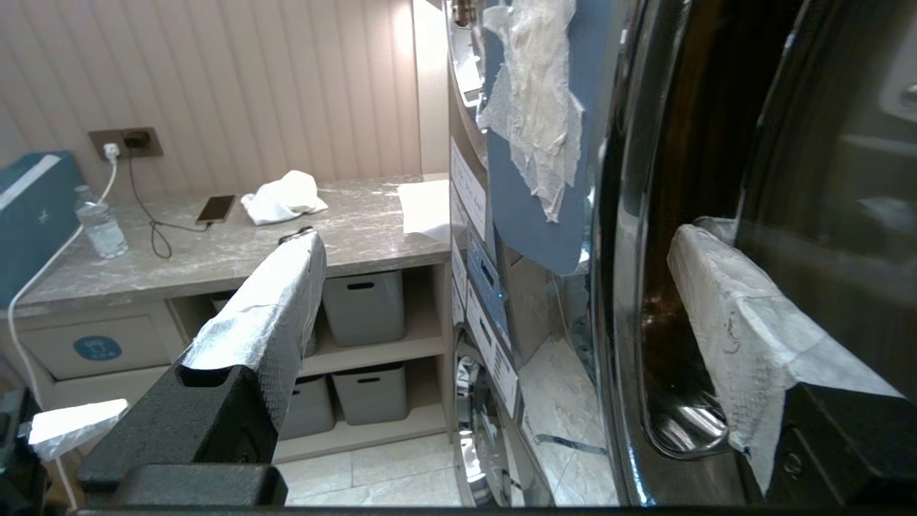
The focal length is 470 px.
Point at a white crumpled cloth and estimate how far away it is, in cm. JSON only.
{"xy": [283, 197], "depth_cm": 137.4}
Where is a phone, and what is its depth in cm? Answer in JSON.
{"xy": [215, 208], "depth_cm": 143.9}
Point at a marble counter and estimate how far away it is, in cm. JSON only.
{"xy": [215, 251], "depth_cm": 124.8}
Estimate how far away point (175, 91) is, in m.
1.336
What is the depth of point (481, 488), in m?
1.168
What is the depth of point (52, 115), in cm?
130.6
